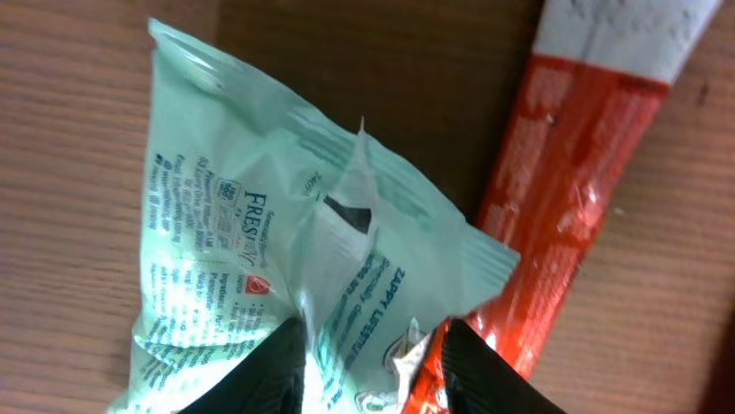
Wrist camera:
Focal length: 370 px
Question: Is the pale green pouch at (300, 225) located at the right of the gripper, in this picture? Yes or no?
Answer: No.

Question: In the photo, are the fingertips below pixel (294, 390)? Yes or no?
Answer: No.

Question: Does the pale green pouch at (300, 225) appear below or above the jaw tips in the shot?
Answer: Above.

